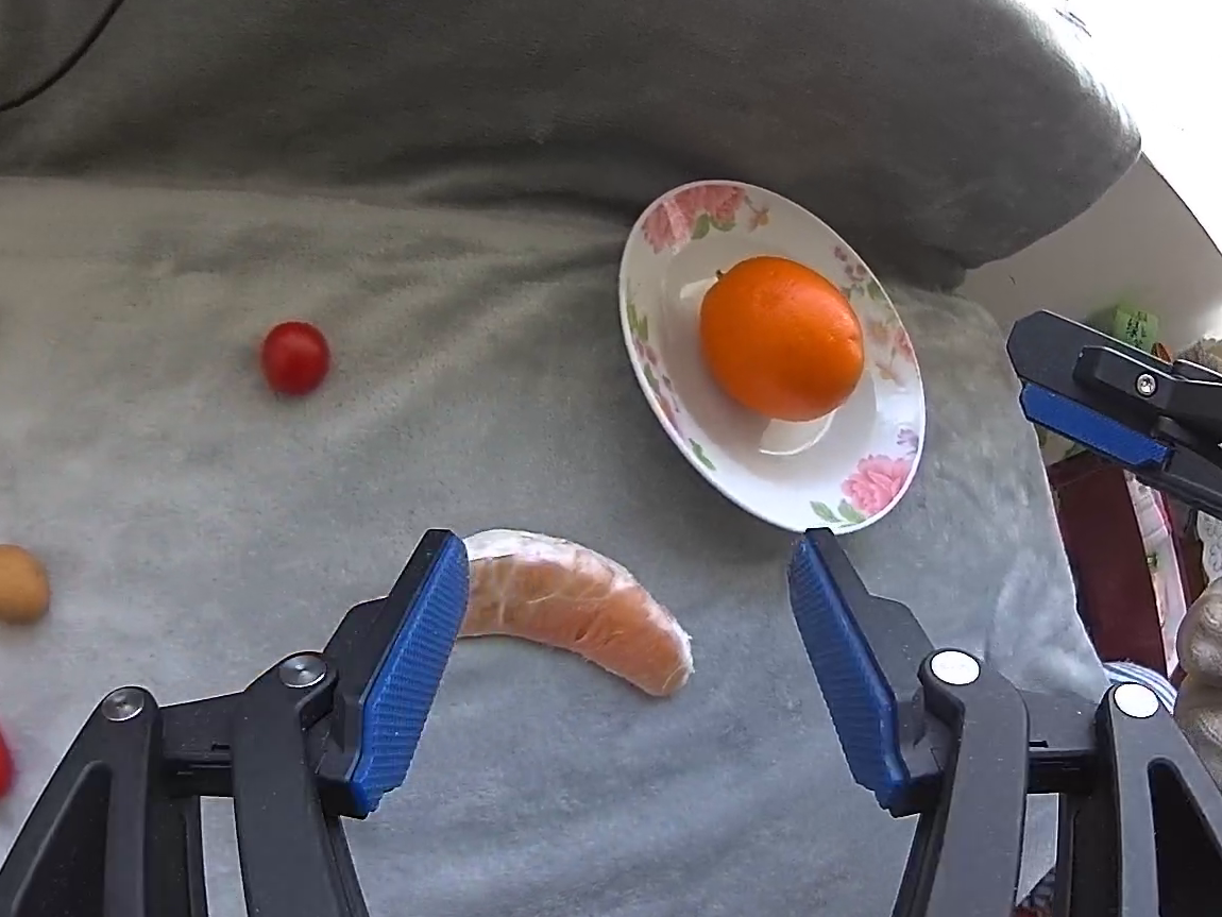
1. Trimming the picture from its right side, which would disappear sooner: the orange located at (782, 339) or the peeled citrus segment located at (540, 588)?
The orange.
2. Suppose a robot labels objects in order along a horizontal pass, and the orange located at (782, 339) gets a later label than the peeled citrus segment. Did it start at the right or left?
Left.
